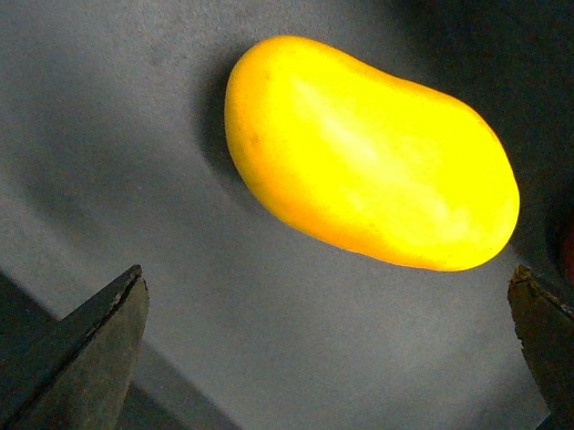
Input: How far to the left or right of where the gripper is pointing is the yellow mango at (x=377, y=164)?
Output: 1.8 centimetres to the right
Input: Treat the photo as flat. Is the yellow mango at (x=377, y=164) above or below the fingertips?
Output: Above
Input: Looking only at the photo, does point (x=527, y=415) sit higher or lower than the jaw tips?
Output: Lower
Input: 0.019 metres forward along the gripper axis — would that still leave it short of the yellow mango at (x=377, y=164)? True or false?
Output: True
